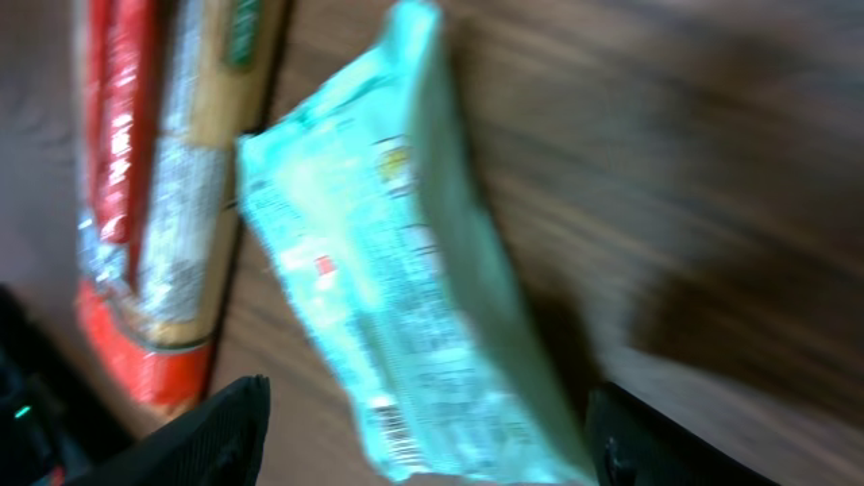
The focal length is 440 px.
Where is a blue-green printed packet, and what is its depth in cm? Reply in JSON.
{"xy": [367, 216], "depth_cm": 10.6}
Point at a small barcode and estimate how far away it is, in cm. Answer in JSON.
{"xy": [402, 447], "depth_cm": 12.9}
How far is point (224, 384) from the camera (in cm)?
21.9
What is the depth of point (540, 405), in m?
0.11
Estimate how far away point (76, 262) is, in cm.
28.4
